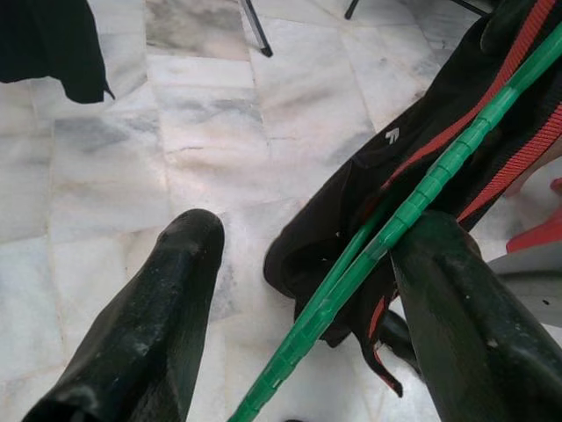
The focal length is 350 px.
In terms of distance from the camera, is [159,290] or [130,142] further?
[130,142]

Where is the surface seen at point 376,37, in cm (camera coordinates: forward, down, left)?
(112.4, -56.6, -29.9)

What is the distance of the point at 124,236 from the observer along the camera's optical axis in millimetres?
778

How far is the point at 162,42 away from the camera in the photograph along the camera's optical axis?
1.03 metres

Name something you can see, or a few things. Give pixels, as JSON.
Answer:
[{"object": "green hanger", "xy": [395, 230]}]

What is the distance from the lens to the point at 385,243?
86 mm

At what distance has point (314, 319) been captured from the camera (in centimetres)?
9.2

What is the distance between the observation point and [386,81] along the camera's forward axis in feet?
3.45

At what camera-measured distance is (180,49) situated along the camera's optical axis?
1025 millimetres

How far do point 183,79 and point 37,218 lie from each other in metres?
0.51

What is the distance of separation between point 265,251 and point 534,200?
0.75 metres

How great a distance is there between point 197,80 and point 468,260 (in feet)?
3.38

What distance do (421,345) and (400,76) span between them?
1132mm

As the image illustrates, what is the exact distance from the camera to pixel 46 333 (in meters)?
0.68

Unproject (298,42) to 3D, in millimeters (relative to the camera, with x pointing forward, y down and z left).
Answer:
(1080, -527, -46)

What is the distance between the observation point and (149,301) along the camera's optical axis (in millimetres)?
61

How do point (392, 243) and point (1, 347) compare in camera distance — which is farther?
point (1, 347)

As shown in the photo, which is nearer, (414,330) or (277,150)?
(414,330)
